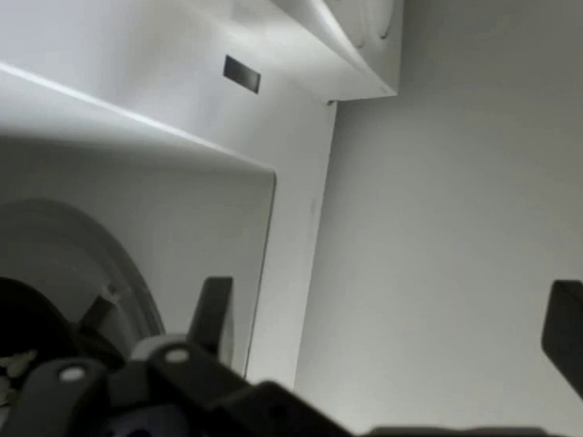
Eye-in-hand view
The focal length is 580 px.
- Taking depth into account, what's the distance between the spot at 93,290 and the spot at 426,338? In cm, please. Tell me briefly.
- Just about 18.8cm.
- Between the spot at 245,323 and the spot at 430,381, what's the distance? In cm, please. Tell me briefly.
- Best guess: 9.3cm.
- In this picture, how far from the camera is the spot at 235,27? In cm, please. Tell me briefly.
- Maybe 21.9cm.
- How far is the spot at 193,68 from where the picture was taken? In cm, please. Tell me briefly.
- Approximately 21.5cm.
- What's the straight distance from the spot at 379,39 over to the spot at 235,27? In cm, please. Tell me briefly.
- My estimate is 7.8cm.
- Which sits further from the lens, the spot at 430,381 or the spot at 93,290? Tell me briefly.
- The farther one is the spot at 93,290.
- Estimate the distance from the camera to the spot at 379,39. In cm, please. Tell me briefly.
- 26.7cm, roughly.
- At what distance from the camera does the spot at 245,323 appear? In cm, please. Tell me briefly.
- 28.2cm from the camera.
